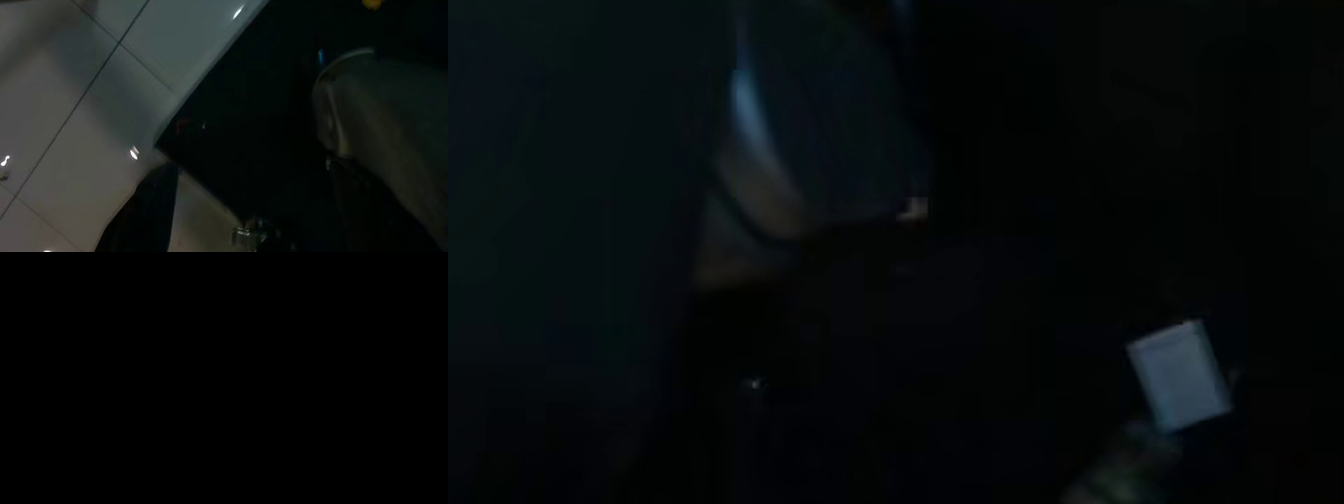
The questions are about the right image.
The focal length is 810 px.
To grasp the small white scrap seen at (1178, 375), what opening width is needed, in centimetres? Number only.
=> 4.6
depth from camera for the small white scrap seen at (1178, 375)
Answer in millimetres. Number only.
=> 475
